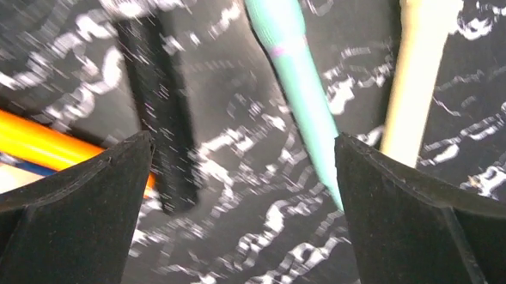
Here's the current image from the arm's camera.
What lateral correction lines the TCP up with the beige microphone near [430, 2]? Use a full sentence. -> Taken left-right from the claw, the beige microphone near [430, 2] is located 0.154 m right.
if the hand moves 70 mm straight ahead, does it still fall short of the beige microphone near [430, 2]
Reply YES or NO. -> YES
